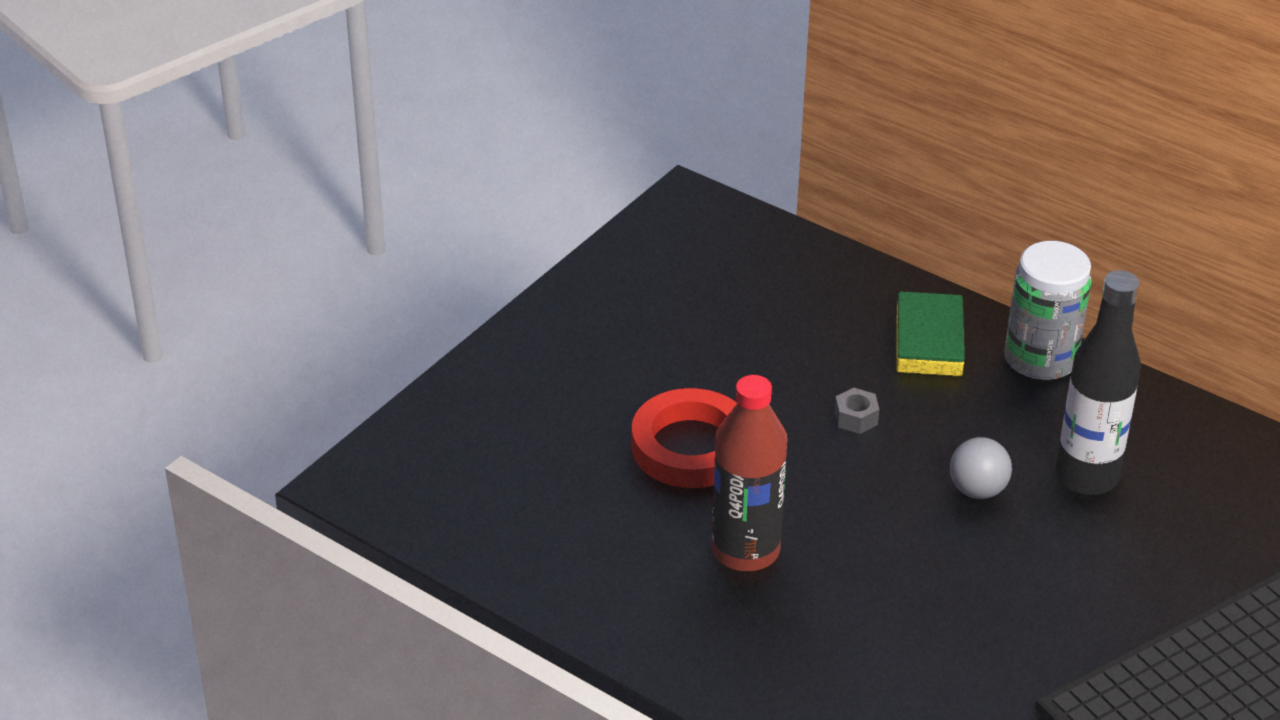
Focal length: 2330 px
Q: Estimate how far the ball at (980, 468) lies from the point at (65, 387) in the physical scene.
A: distance from the point at (65, 387) to the ball at (980, 468) is roughly 1.54 m
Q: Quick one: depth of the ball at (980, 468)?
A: The range from the camera to the ball at (980, 468) is 2.13 m.
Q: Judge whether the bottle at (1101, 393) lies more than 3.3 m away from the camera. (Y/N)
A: N
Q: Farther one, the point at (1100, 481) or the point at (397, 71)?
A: Comparing the point at (1100, 481) with the point at (397, 71), the object at greater depth is the point at (397, 71).
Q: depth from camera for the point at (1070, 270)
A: The distance from the camera to the point at (1070, 270) comes out to 2.22 m.
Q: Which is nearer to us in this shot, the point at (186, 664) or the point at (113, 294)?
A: Of the point at (186, 664) and the point at (113, 294), the shallower in depth is the point at (186, 664).
